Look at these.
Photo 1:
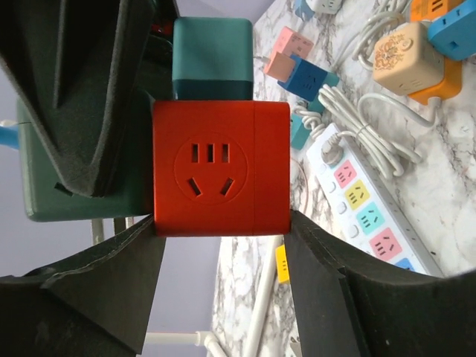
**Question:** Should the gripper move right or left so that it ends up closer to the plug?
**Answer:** right

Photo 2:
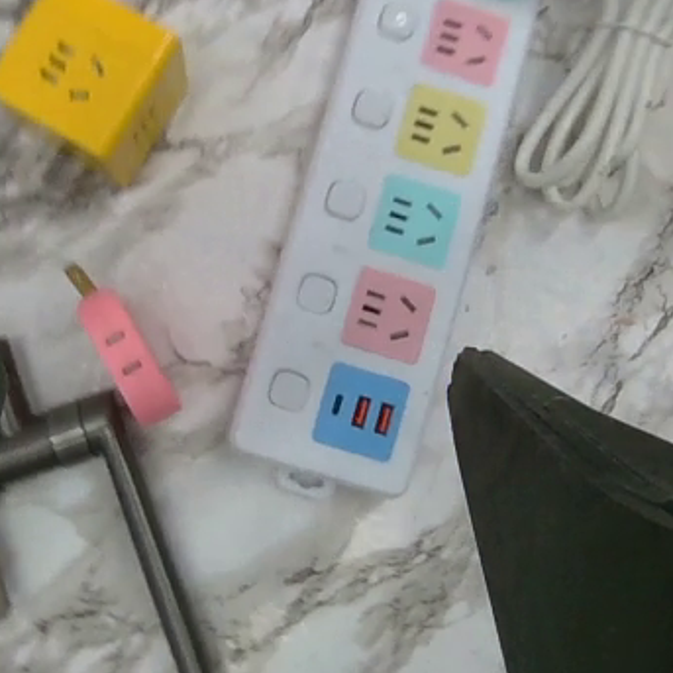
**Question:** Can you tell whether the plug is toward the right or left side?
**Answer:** left

